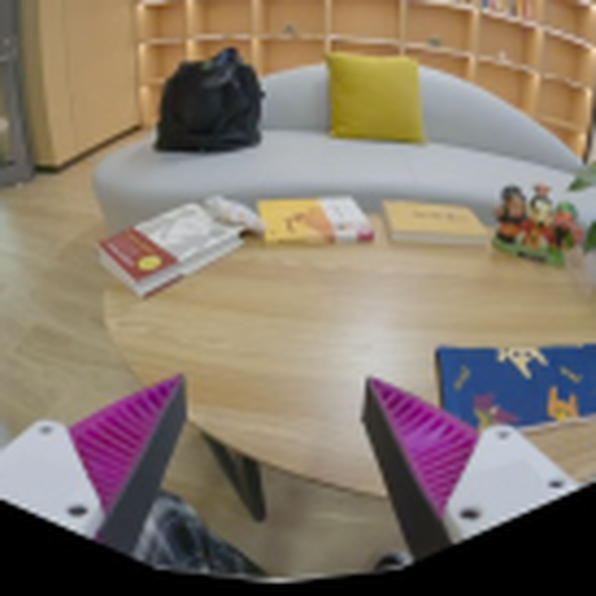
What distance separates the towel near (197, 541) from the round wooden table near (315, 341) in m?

0.3 m

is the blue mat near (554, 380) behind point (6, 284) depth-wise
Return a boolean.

false

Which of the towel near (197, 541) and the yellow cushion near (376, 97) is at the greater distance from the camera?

the yellow cushion

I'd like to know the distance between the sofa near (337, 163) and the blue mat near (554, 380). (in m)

1.0 m

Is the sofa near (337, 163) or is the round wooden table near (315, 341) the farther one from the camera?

the sofa

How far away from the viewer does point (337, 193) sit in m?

1.1 m

